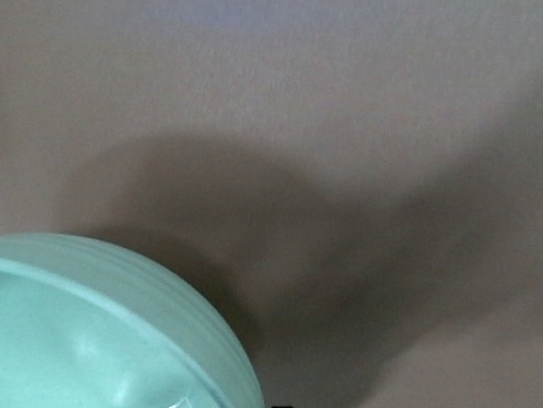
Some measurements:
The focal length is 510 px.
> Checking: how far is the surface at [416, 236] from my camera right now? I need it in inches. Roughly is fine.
6 in
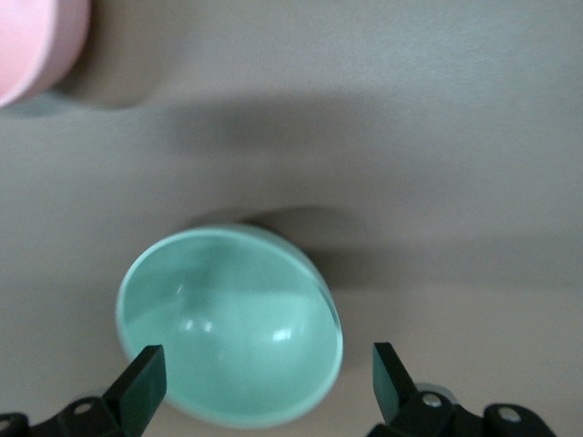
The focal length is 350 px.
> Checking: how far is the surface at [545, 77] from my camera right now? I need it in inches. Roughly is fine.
7 in
